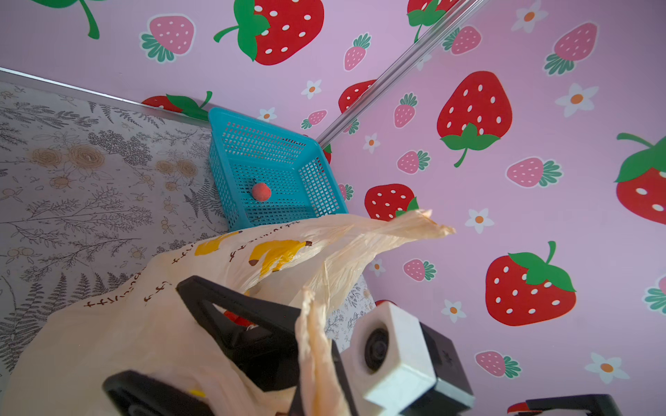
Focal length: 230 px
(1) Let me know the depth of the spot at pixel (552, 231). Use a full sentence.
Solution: The distance between the lens and the spot at pixel (552, 231) is 54.7 centimeters.
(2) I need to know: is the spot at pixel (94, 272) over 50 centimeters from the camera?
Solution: No.
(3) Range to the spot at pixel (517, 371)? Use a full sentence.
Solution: From the lens, the spot at pixel (517, 371) is about 60.3 centimeters away.
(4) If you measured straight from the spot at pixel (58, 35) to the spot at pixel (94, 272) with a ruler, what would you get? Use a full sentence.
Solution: The estimated distance from the spot at pixel (94, 272) to the spot at pixel (58, 35) is 33.6 centimeters.
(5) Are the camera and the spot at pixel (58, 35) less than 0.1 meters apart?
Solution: No.
